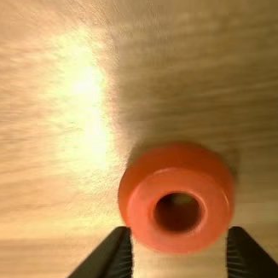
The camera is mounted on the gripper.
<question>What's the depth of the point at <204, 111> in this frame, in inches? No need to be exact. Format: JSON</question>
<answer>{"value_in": 5}</answer>
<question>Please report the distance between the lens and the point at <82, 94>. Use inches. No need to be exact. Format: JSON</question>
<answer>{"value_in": 5}</answer>
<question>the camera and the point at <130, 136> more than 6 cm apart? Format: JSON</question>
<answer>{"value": true}</answer>
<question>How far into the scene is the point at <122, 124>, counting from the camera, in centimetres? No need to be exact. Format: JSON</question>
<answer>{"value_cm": 13}</answer>
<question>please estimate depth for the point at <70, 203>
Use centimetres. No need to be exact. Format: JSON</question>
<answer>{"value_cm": 14}</answer>
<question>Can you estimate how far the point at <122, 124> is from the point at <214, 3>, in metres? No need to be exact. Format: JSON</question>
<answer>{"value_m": 0.05}</answer>
